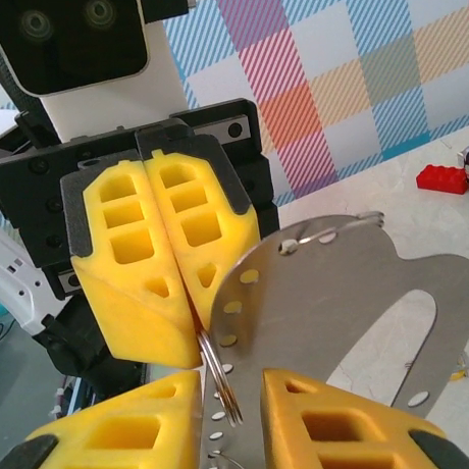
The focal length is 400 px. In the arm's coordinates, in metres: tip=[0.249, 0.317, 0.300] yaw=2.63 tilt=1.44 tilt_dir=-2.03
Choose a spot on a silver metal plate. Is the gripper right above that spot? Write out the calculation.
Silver metal plate: pixel (285, 336)
Spot straight below the gripper: (230, 392)
Offset right in the image: about 0.014 m
Offset up in the image: about 0.018 m
Image right, in the arm's axes = (cos(yaw), sin(yaw)) = (cos(2.63), sin(2.63)) = (-0.872, 0.490)
Image up, in the arm's axes = (-sin(yaw), cos(yaw)) = (-0.490, -0.872)
Move = offset right * image right + offset up * image up = 0.014 * (-0.872, 0.490) + 0.018 * (-0.490, -0.872) = (-0.021, -0.009) m
Target = tip + move = (0.249, 0.317) + (-0.021, -0.009) = (0.228, 0.308) m
Length of the move = sqrt((-0.021)^2 + (-0.009)^2) = 0.023 m
Lined up (within 0.02 m)? 0.023 >= 0.02, so no
